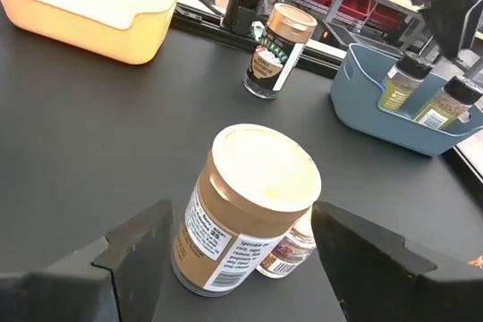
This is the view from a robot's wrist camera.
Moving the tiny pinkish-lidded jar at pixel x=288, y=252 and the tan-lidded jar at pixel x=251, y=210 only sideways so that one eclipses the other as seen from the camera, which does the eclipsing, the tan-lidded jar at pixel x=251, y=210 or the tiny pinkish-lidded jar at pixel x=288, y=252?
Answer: The tan-lidded jar
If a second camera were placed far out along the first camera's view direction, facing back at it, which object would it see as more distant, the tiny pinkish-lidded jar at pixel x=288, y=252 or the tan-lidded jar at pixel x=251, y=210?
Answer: The tan-lidded jar
